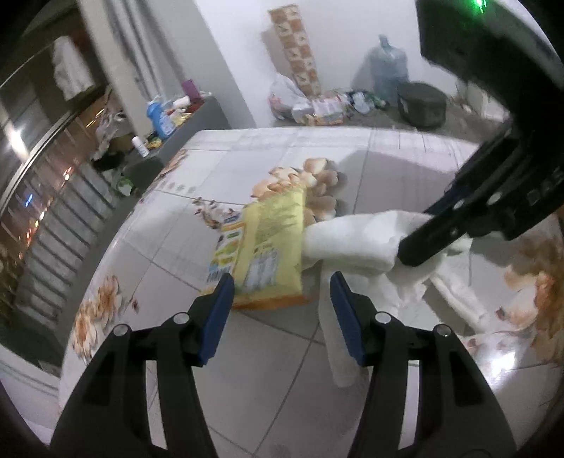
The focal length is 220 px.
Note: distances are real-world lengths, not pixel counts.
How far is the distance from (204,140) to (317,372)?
1.230 ft

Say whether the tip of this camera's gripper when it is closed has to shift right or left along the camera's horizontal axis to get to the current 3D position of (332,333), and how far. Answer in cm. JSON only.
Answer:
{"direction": "right", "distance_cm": 3.0}

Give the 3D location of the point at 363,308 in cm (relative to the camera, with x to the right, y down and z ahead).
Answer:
(3.2, 3.5, 7.9)

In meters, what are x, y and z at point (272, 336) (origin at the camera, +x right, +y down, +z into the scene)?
(-0.008, 0.075, 0.130)

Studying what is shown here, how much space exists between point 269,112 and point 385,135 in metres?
1.331

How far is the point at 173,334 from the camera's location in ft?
0.206

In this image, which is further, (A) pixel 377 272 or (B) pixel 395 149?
(B) pixel 395 149

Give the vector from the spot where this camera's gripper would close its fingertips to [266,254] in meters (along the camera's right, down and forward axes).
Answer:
(-0.010, -0.016, 0.000)

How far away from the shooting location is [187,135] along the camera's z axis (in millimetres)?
871

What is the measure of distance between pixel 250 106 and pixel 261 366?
53.24 inches

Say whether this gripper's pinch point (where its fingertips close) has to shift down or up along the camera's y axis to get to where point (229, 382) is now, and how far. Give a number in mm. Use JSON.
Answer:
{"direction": "down", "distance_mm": 74}

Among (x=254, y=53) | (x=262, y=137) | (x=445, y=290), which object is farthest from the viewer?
(x=254, y=53)

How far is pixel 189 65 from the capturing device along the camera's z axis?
3.183ft

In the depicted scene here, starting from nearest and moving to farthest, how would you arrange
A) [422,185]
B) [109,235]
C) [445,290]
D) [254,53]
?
[445,290], [422,185], [254,53], [109,235]

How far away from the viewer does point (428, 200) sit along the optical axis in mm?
150

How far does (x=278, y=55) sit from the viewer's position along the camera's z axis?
1.235m

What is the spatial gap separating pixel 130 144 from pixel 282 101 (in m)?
1.059

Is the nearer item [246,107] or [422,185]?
[422,185]

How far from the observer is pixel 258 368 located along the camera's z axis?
11.8 cm

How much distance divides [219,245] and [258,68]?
4.795ft

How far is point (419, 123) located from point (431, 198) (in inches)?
42.30

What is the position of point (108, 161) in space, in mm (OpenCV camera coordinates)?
(-1289, -459, 1156)

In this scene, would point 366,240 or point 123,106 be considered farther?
point 123,106

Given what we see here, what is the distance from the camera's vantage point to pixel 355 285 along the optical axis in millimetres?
118

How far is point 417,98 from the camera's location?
778mm

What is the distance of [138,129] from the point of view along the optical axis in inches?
36.00

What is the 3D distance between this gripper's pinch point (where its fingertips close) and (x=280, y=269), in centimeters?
1.5
